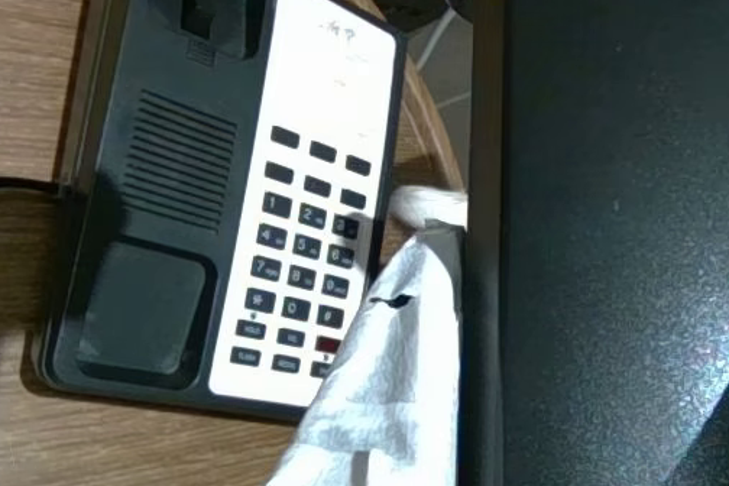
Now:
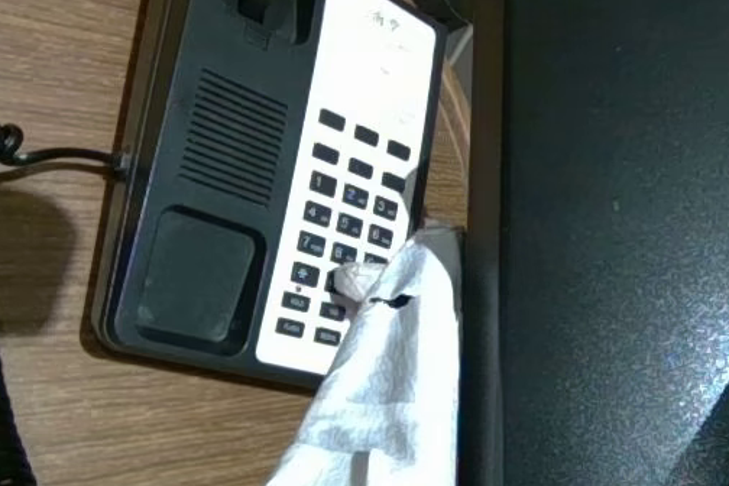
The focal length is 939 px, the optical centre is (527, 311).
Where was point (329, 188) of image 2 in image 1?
[283, 209]
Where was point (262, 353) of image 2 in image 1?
[215, 385]
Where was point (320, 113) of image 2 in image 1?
[272, 131]
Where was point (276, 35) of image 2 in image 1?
[223, 50]
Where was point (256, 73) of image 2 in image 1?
[201, 91]
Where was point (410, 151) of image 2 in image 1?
[370, 165]
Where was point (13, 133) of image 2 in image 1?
out of view
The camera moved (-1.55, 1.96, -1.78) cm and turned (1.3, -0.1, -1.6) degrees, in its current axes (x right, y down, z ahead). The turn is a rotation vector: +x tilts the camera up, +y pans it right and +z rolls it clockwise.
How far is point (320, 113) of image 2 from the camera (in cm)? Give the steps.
Same point in image 1: (272, 131)
Lens distortion: small
Without the rotation = (272, 131) rotated by (-1.3, 0.1, 1.6) degrees = (280, 146)
Shift in x = 280 - 320 = -40 px
Pixels from centre = 280 - 527 = -247 px
Depth = (focal length × move right - pixels from centre × move ahead) / shift = (939 × (-1.55) - (-247) × (-1.78)) / (-40) = (-1455.45 - 439.66) / (-40) = -1895.11 / (-40) = 47.4 cm
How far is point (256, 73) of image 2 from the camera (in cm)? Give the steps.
Same point in image 1: (201, 91)
Lens distortion: small
Without the rotation = (201, 91) rotated by (-1.3, 0.1, 1.6) degrees = (210, 105)
Shift in x = 210 - 256 = -46 px
Pixels from centre = 210 - 527 = -317 px
Depth = (focal length × move right - pixels from centre × move ahead) / shift = (939 × (-1.55) - (-317) × (-1.78)) / (-46) = (-1455.45 - 564.26) / (-46) = -2019.71 / (-46) = 43.9 cm
